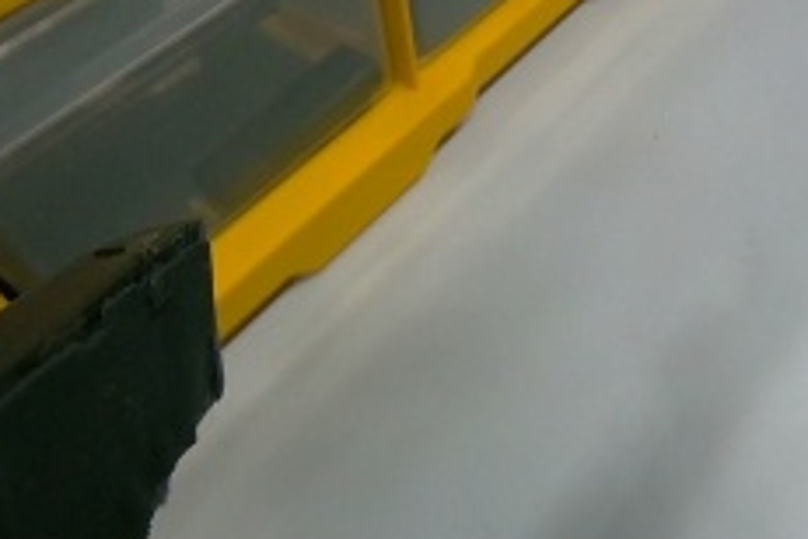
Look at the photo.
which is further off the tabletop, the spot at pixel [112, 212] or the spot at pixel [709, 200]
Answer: spot at pixel [112, 212]
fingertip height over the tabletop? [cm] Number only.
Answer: 9.0
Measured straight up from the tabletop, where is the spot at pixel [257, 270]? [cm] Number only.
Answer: 2.1
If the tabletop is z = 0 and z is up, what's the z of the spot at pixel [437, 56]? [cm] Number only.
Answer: 2.6
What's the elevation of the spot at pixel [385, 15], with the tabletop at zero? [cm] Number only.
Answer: 5.2
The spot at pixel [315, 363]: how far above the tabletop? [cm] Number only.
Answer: 0.0
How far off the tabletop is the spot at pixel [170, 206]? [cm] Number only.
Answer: 4.6
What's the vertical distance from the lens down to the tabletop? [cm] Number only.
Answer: 18.4
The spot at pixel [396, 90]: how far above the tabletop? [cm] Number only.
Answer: 2.5
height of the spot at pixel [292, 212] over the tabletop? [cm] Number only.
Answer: 2.4
